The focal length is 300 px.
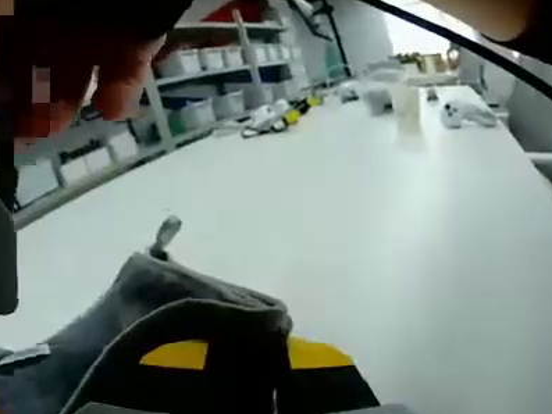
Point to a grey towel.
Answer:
(195, 314)

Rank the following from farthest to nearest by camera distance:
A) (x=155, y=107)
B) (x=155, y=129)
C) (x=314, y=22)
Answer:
(x=155, y=129) > (x=155, y=107) > (x=314, y=22)

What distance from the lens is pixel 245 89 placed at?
3.58m

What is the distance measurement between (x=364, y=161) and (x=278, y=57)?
3.99 meters

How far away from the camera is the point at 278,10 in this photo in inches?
166.24

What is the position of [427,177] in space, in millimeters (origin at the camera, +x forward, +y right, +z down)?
(348, 199, -39)

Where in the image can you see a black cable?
(515, 71)

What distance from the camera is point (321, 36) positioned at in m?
1.63

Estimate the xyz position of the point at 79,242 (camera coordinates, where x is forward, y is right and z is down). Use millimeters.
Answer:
(428, -338, 62)

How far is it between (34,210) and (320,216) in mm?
2135

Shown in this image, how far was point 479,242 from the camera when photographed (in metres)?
0.21

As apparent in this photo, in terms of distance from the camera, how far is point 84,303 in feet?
0.82

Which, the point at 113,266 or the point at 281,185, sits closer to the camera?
the point at 113,266

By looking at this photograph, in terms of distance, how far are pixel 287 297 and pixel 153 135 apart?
10.163 feet

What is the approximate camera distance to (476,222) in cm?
23.1

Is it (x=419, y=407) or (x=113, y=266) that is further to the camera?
(x=113, y=266)

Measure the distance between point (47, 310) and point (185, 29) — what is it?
3108 millimetres

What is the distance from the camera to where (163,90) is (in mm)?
3040

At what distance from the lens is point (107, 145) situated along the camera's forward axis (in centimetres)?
222.6

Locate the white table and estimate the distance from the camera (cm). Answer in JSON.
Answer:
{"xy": [390, 252], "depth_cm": 23.2}
